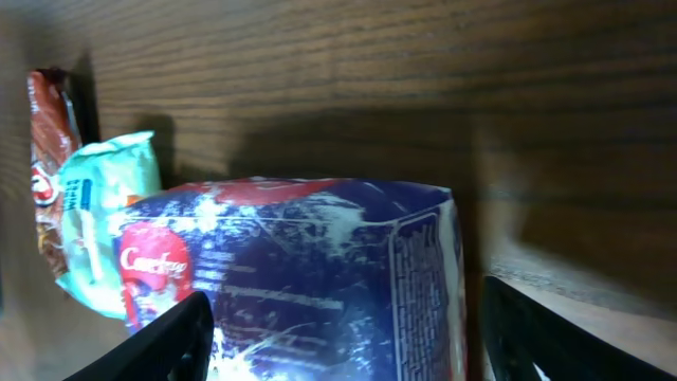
The image puts the purple package located at (x=307, y=276) at a depth of 84 mm.
Measured from the camera, the bar located at (x=48, y=138) is 244 mm away.
Relative to the camera, the spot at (x=148, y=255) sits at a depth of 119 mm.
A straight line from the purple package located at (x=307, y=276) to the bar located at (x=48, y=138) would be 262 mm long.
Relative to the camera, the spot at (x=531, y=144) sits at a depth of 107 mm.
Between the spot at (x=36, y=122) and the spot at (x=568, y=275), the one lying at greater depth is the spot at (x=36, y=122).
The depth of the spot at (x=410, y=21) is 123 mm.
In this image, the depth of the spot at (x=162, y=345) is roughly 71 mm.
